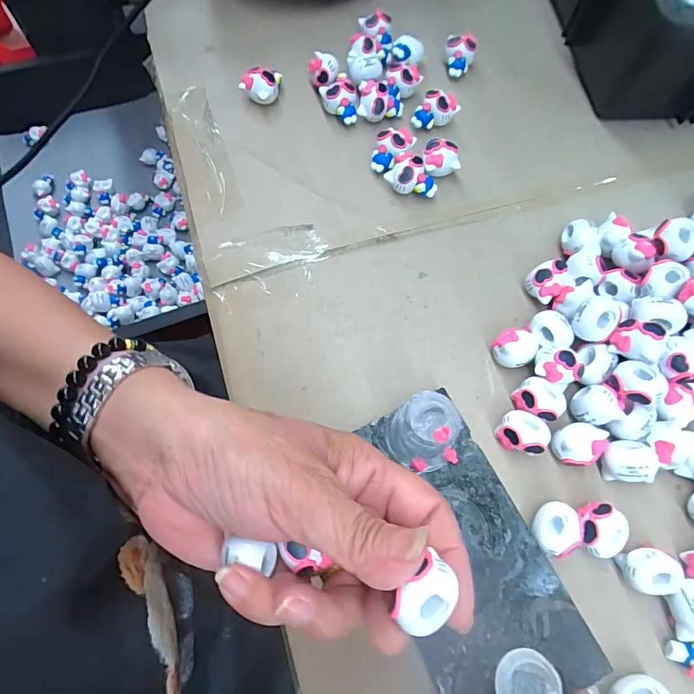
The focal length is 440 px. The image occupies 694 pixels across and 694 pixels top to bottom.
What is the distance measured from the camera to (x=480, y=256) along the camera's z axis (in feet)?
0.982

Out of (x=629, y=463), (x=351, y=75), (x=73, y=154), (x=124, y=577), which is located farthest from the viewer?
(x=73, y=154)

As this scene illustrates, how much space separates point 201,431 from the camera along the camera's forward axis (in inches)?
6.66

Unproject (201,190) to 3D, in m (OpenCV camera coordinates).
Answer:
(-0.103, -0.110, 0.313)

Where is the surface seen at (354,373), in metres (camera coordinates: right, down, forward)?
(0.004, 0.016, 0.267)

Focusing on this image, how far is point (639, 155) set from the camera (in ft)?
1.131

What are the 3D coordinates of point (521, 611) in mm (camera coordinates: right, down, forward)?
(82, 124, 208)

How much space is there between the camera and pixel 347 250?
296mm

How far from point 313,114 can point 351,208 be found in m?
0.098

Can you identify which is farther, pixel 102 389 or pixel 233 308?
pixel 233 308

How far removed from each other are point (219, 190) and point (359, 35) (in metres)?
0.174

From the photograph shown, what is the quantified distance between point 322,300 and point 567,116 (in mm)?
264

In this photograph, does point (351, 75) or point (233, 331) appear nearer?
point (233, 331)

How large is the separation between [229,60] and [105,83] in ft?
1.364

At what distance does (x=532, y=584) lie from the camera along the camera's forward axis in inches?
8.33

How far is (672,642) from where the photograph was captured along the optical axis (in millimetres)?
217

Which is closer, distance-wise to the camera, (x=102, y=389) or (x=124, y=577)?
(x=124, y=577)

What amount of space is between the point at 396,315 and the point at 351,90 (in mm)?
182

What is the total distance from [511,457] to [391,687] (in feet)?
0.430

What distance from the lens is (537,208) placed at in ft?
1.034

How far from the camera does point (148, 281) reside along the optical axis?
0.547 meters

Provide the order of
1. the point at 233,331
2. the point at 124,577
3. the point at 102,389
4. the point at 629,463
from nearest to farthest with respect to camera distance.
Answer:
the point at 124,577 → the point at 102,389 → the point at 629,463 → the point at 233,331

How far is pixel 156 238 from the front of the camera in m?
0.571
